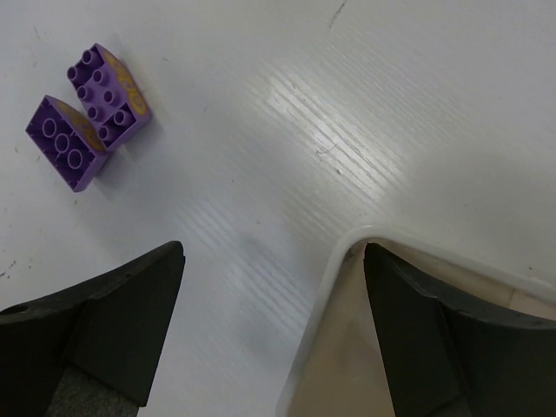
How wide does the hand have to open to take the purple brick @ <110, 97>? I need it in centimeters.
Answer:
3.6 cm.
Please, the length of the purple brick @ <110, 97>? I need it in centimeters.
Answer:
6.4 cm.
